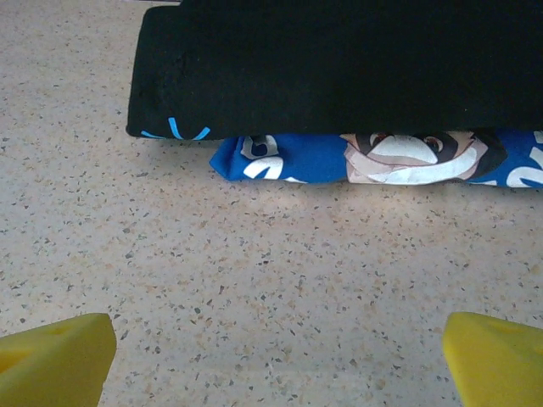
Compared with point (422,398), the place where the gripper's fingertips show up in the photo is higher.
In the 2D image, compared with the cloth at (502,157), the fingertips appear lower.
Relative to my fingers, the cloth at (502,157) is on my right.
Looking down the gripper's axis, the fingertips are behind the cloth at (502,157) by 0.119 metres.
